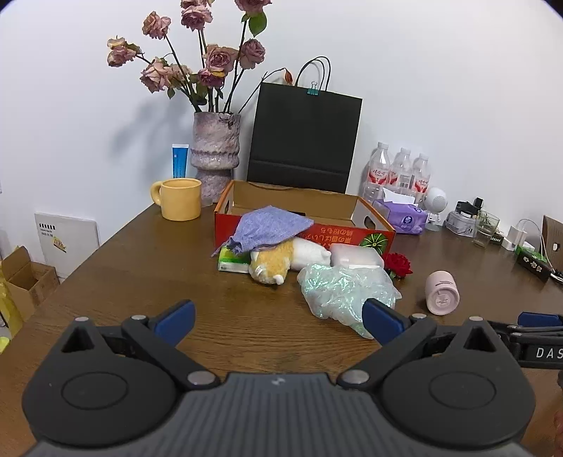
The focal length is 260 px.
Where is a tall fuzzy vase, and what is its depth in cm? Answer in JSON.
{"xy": [215, 146], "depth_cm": 61.6}
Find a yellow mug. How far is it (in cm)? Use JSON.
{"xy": [178, 195], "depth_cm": 53.3}
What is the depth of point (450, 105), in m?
0.65
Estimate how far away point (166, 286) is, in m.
0.35
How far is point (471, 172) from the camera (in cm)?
74.3
